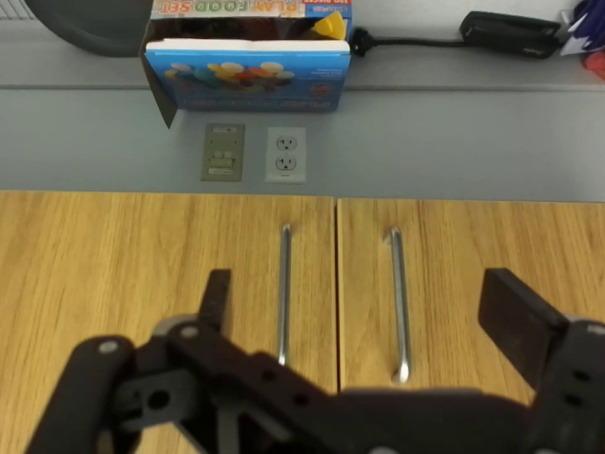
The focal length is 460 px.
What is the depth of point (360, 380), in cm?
31.7
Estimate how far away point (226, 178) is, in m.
0.809
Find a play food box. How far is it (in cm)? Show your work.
Location: (241, 54)
Edges: (142, 62), (348, 62)
Span in pixels = 348 - 142 = 206 px
Real span ≈ 29.4 cm
Distance from the camera = focal length * real span / span in pixels = 460 * 29.4 / 206 = 65.7 cm
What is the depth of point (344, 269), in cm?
34.7
